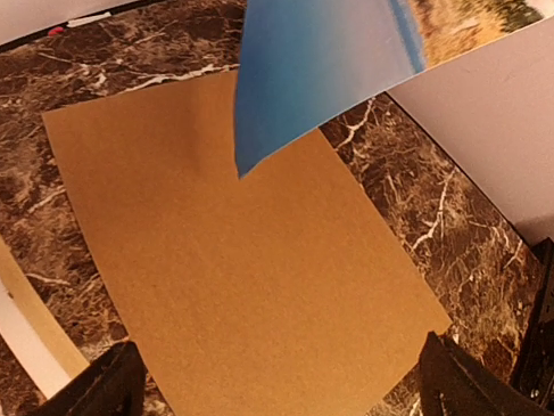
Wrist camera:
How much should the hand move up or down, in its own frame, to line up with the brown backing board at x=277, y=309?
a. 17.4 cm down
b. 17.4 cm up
a
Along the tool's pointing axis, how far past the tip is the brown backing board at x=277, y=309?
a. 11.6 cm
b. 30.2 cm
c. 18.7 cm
c
